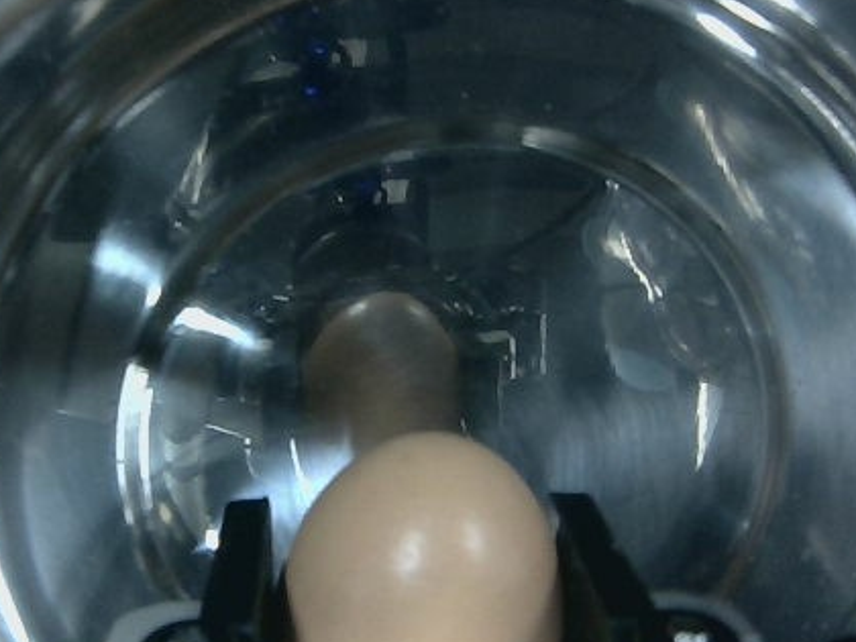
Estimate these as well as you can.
how far the tan egg located at (420, 565) from gripper fingers
Answer in a sentence. The gap is 27 mm.
